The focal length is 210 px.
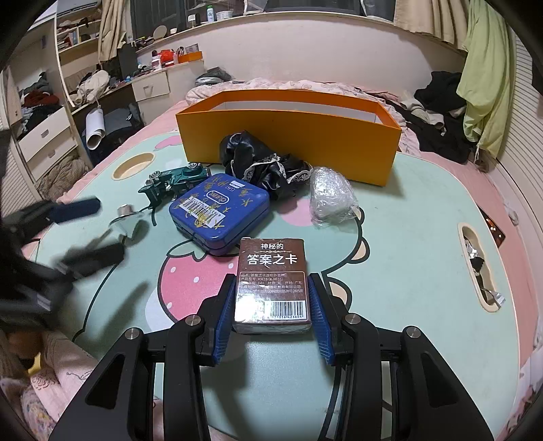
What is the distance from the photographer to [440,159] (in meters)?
0.574

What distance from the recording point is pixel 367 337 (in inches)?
2.49

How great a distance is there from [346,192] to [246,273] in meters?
0.099

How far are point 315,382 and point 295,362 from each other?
1.6 centimetres

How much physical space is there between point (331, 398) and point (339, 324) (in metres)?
0.052

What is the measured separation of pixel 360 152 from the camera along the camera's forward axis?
173mm

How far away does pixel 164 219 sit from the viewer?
17.6 centimetres

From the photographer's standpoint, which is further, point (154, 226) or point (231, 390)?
point (154, 226)

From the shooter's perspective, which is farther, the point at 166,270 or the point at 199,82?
the point at 199,82

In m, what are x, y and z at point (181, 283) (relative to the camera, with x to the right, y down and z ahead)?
(-0.061, 0.037, 0.133)

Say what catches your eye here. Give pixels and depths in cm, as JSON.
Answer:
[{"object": "orange box", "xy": [288, 142], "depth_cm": 18.8}, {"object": "blue tin", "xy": [221, 210], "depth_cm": 15.0}, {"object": "brown card box", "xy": [271, 281], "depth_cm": 10.9}, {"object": "mint play table", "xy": [407, 237], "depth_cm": 15.1}, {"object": "green toy car", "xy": [176, 179], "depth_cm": 17.9}]

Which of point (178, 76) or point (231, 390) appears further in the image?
point (178, 76)

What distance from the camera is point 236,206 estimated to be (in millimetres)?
152

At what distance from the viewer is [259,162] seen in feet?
0.554

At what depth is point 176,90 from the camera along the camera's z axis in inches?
40.49

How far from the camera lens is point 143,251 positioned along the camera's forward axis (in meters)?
0.152

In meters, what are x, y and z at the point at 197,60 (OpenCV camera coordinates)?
(-0.505, -1.175, 1.025)

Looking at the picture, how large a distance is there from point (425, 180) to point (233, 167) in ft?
0.746
